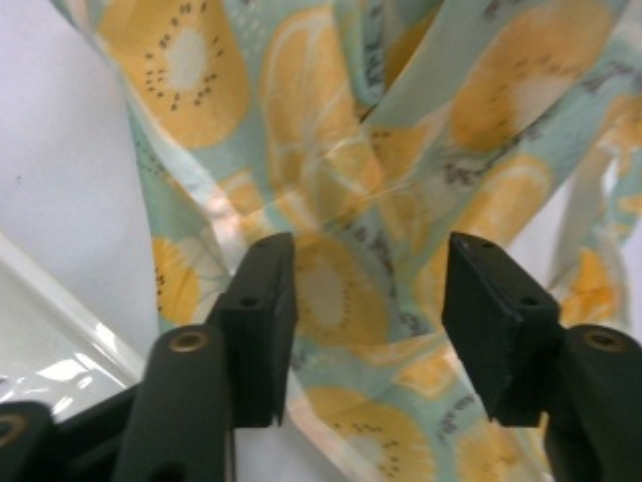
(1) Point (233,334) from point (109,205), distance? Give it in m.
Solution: 0.103 m.
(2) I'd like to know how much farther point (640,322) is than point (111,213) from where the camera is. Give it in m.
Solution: 0.054 m.
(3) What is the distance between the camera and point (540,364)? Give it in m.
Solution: 0.072 m.
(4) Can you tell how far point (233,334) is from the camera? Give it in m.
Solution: 0.073 m.
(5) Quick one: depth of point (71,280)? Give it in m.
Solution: 0.140 m.
